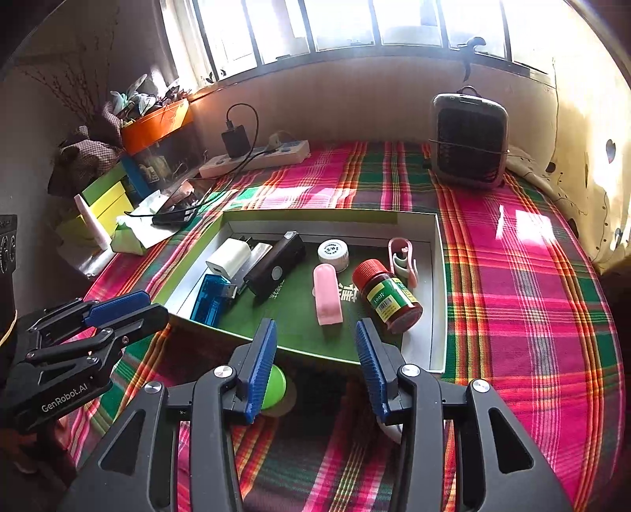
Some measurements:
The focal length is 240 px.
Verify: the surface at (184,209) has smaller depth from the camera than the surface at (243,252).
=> no
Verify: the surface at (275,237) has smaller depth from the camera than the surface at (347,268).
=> no
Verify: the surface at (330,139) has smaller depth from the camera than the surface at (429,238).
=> no
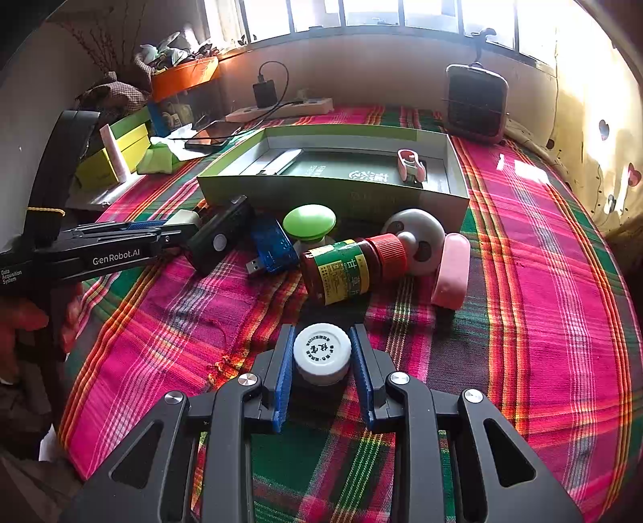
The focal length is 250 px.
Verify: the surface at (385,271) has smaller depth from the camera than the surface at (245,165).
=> yes
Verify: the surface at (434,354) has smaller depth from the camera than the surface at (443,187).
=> yes
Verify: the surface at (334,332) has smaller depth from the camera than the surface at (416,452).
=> no
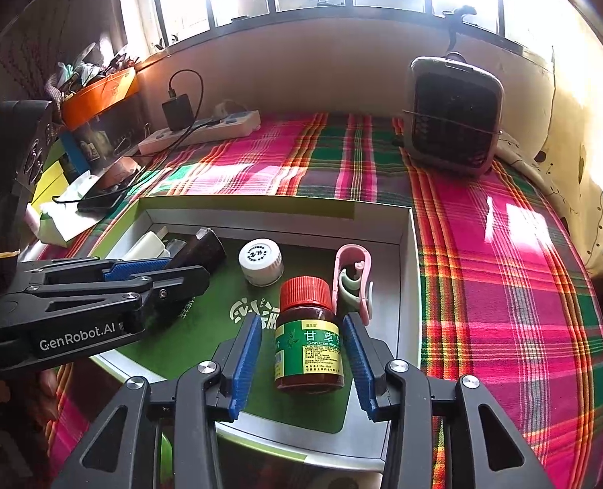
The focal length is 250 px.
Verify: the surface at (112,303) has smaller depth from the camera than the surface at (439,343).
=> yes
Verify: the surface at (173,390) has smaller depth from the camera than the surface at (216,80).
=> yes
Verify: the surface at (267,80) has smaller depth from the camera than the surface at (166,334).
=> no
